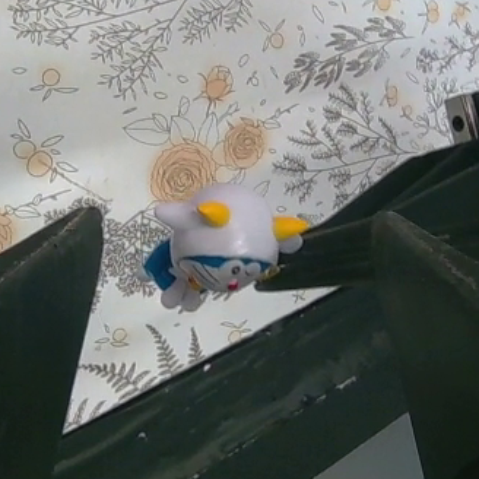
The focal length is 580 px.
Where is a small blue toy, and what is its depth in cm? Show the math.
Position in the image: (228, 238)
Edge pixels: (198, 193), (241, 288)
Span in the image = sqrt((241 - 198)^2 + (288 - 193)^2) = 104 px
True span ≈ 2.6 cm
Depth = focal length * true span / span in the image = 580 * 2.6 / 104 = 14.5 cm
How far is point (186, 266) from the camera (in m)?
0.144
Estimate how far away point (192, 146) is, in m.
0.316
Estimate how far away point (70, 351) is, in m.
0.126
